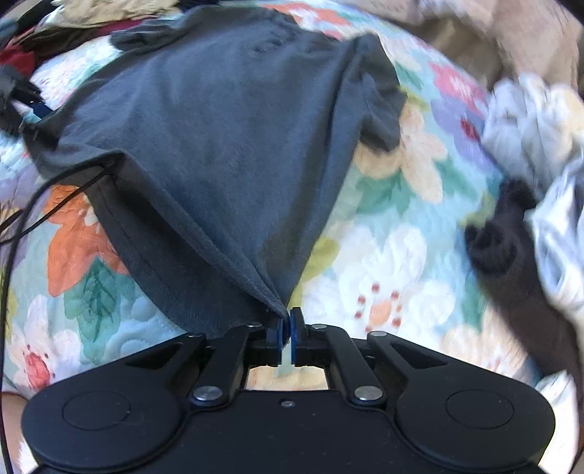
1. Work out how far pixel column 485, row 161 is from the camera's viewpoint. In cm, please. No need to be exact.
30 cm
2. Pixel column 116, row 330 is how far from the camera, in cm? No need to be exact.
17 cm
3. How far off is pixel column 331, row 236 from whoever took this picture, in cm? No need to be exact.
22 cm
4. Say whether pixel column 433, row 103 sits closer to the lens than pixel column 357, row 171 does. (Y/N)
N
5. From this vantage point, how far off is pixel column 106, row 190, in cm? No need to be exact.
17 cm
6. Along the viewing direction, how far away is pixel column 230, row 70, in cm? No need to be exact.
26 cm
